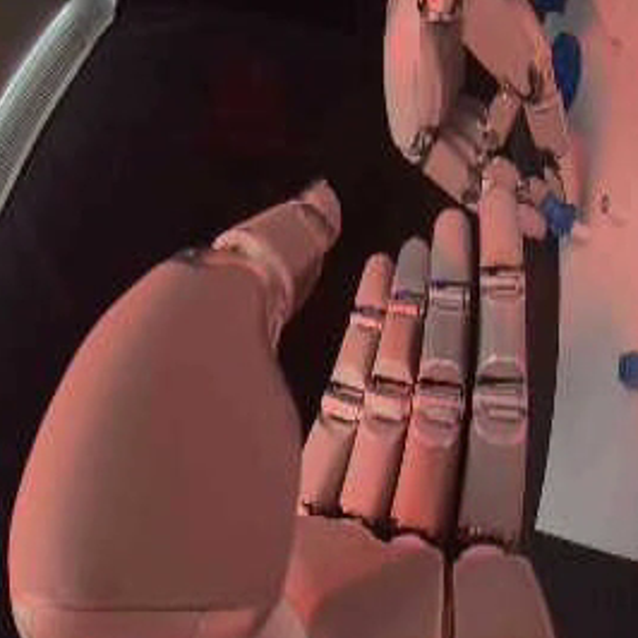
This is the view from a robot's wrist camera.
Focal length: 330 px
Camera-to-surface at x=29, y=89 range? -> 0.870 m
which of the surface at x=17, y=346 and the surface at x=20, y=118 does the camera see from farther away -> The surface at x=20, y=118
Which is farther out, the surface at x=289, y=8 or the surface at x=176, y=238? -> The surface at x=289, y=8
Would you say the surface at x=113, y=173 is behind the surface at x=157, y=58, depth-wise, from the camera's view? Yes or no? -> No
